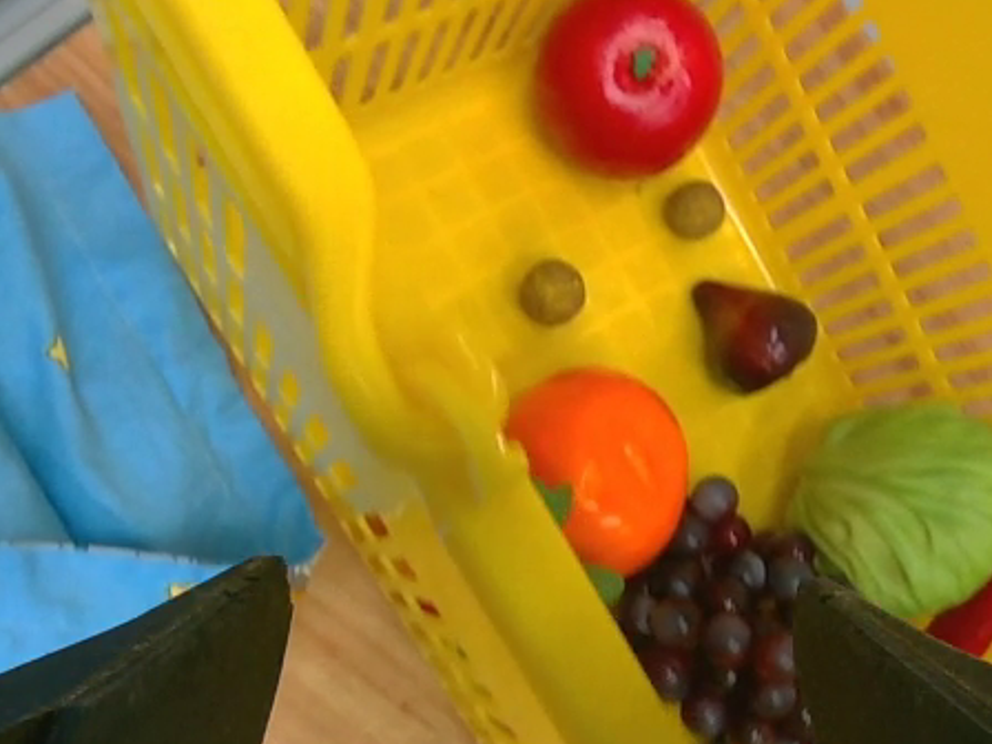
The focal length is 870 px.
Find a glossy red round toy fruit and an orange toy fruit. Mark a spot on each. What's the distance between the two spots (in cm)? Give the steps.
Glossy red round toy fruit: at (627, 65), depth: about 33.9 cm
Orange toy fruit: at (598, 432), depth: about 32.4 cm
Difference in the image plane: about 14.6 cm
Depth difference = 33.9 - 32.4 = 1.5 cm
Straight-line distance = sqrt(difference in the image plane^2 + depth difference^2) = sqrt(14.6^2 + 1.5^2) = 14.7 cm
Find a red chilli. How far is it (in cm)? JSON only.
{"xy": [966, 625], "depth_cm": 41.6}
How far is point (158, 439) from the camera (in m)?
0.298
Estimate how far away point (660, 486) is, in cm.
33.2
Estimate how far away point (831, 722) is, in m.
0.128
